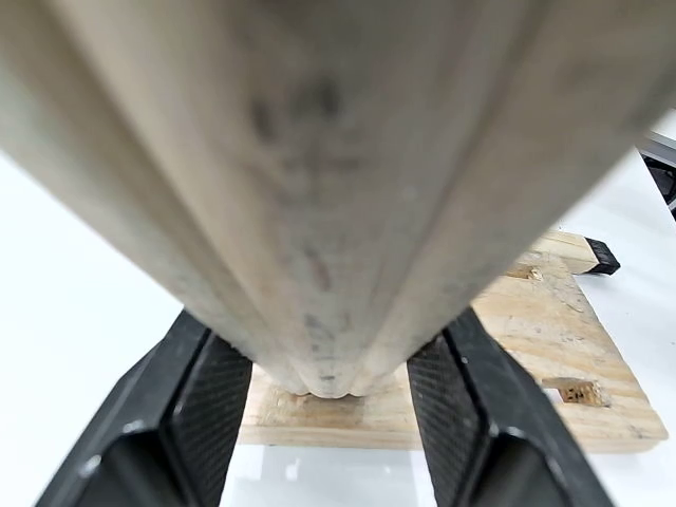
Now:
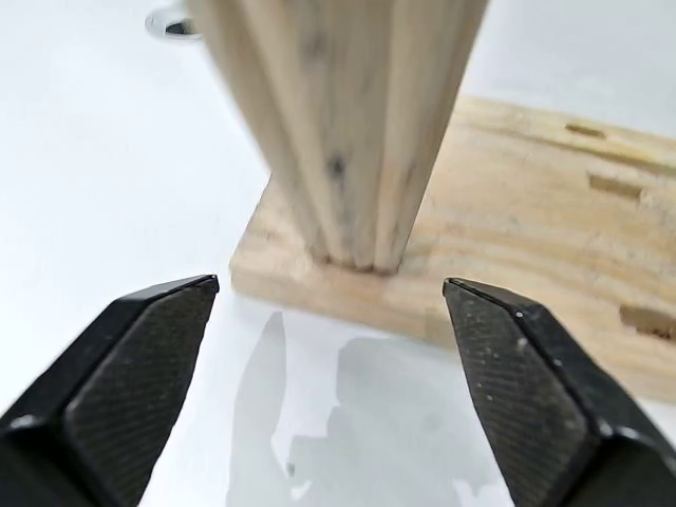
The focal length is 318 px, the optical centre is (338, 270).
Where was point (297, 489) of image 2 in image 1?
out of view
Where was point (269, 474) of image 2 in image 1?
out of view
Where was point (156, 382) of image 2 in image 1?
on the gripper
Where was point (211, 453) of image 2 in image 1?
out of view
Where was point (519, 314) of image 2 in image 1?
on the gripper
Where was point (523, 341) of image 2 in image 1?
on the gripper
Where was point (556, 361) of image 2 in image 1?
on the gripper
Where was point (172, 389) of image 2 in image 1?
on the gripper
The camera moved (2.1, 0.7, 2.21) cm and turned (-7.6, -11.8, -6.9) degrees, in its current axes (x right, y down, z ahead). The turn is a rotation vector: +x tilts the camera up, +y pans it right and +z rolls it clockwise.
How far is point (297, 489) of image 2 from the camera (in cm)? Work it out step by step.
Same point in image 1: out of view, so can't triangulate
Estimated depth ≈ 11.7 cm
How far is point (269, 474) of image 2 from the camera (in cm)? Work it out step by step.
Same point in image 1: out of view, so can't triangulate
Estimated depth ≈ 11.8 cm
